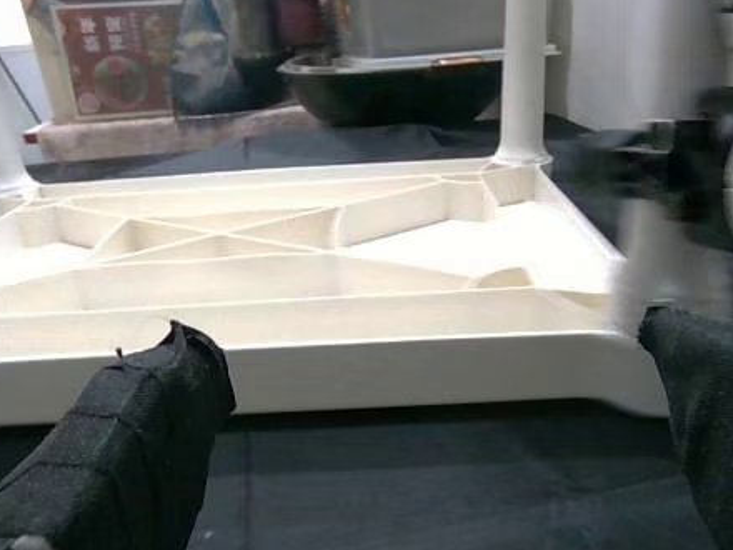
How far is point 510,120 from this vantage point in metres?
0.535

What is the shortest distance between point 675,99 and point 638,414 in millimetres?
119

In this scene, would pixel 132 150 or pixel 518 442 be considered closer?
pixel 518 442

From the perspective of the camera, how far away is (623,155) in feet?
0.783

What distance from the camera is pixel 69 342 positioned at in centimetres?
27.5

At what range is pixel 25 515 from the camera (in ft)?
0.205

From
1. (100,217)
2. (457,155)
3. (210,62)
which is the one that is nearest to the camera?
(100,217)

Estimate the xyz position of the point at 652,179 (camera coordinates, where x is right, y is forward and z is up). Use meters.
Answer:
(0.099, 0.234, 0.033)

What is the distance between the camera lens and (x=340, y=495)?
23.4 centimetres

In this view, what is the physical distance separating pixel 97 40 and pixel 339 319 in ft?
3.284

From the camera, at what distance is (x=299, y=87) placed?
939 millimetres

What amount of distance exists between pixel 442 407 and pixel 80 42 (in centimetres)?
105.1

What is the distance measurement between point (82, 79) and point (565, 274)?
1.009 meters

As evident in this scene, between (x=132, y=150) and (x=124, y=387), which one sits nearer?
(x=124, y=387)

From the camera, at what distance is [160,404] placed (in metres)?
0.082

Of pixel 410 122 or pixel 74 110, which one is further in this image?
pixel 74 110

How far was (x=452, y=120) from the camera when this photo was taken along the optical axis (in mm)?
888

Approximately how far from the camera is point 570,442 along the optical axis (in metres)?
0.252

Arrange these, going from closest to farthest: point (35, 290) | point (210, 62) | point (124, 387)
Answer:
point (124, 387) < point (35, 290) < point (210, 62)

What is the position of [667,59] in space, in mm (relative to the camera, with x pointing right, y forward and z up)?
(101, 226, 72)

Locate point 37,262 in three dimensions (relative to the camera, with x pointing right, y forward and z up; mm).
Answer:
(-231, 488, 9)

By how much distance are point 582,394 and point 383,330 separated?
0.277 feet

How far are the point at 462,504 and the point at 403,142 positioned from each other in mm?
619
